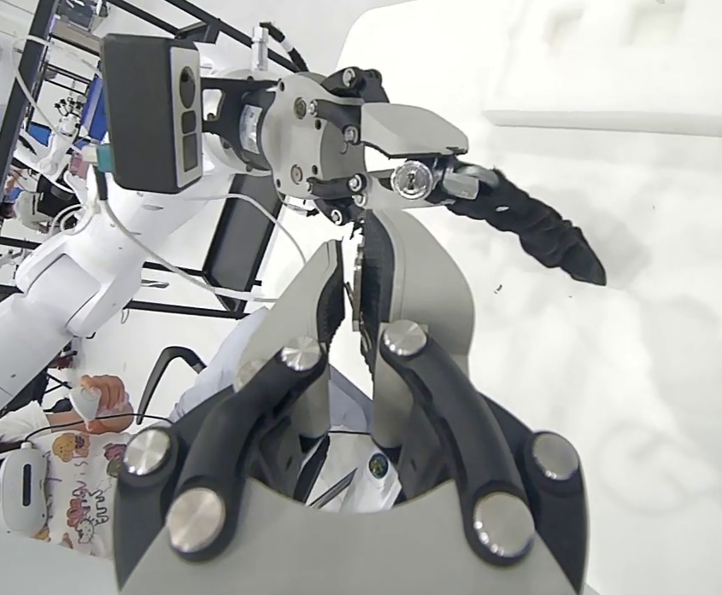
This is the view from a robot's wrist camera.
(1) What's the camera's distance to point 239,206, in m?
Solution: The depth is 1.464 m.
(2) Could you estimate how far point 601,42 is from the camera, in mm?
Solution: It's about 377 mm away.
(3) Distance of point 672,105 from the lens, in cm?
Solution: It's 32.6 cm away.
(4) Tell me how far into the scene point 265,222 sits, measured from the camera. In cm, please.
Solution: About 129.5 cm.
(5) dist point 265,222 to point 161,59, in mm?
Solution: Around 1170 mm.
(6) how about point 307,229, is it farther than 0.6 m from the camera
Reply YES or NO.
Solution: YES
